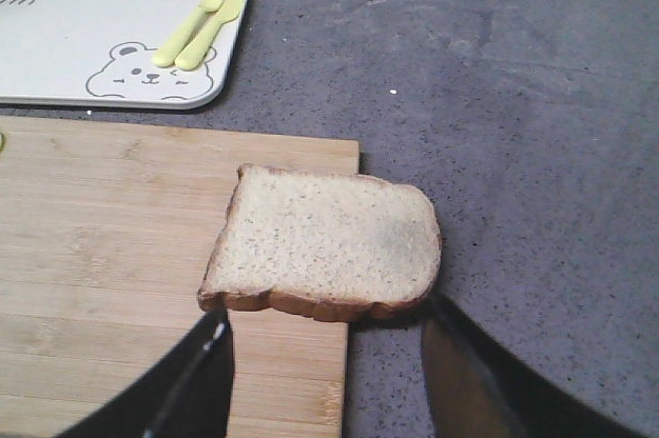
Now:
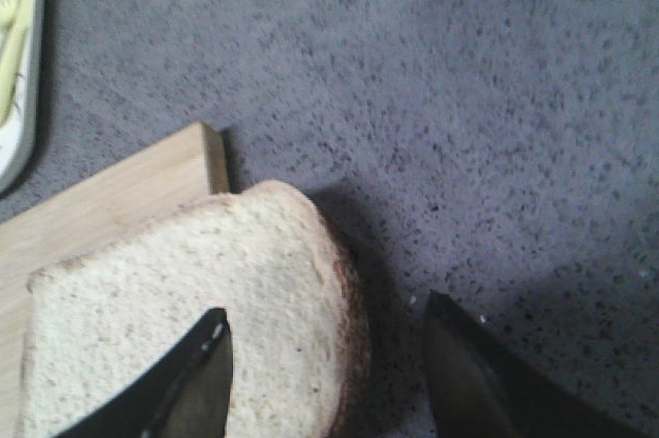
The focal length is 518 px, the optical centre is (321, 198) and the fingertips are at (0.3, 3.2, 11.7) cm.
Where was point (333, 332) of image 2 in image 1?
[430, 260]
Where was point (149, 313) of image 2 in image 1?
[325, 213]
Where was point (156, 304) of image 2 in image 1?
[330, 211]
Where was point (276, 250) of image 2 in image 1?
[407, 217]
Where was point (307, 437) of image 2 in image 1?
[406, 295]
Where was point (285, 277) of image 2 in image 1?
[409, 230]
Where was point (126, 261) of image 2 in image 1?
[313, 184]
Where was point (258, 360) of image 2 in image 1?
[387, 257]
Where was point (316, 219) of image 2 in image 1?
[433, 213]
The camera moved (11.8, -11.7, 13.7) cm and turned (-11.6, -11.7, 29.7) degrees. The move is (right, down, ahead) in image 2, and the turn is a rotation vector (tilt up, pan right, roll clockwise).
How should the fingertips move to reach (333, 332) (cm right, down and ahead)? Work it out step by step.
In image 1: (430, 260)
Lens distortion: small
Corrected for the turn = (430, 260) rotated by (11.6, 11.7, -29.7) degrees = (534, 64)
Parallax in y = 64 - 332 = -268 px
Pixels from centre = 64 - 198 = -134 px
Depth = (focal length × move down - pixels from centre × move ahead) / parallax = (518 × (-11.7) - (-134) × 13.7) / (-268) = (-6060.6 - (-1835.8)) / (-268) = -4224.8 / (-268) = 15.8 cm
Right of the camera = (x - centre x) × depth / focal length = (333 - 321) × 15.8 / 518 = 0.4 cm
Down from the camera = (y - centre y) × depth / focal length = (332 - 198) × 15.8 / 518 = 4.1 cm
Offset = (right, down, depth) - fingertips = (0.4, 4.1, 15.8) - (0.3, 3.2, 11.7) = (0.1, 0.9, 4.1) cm
Between the fingers? no
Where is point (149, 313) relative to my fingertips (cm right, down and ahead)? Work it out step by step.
In image 1: (325, 213)
Lens distortion: small
Corrected for the turn = (325, 213) rotated by (11.6, 11.7, -29.7) degrees = (409, 79)
Parallax in x = 409 - 149 = 260 px
Pixels from centre = 409 - 321 = 88 px
Depth = (focal length × move right - pixels from centre × move ahead) / parallax = (518 × 11.8 - 88 × 13.7) / 260 = (6112.4 - 1205.6) / 260 = 4906.8 / 260 = 18.9 cm
Right of the camera = (x - centre x) × depth / focal length = (149 - 321) × 18.9 / 518 = -6.3 cm
Down from the camera = (y - centre y) × depth / focal length = (313 - 198) × 18.9 / 518 = 4.2 cm
Offset = (right, down, depth) - fingertips = (-6.3, 4.2, 18.9) - (0.3, 3.2, 11.7) = (-6.6, 1.0, 7.2) cm
Between the fingers? no
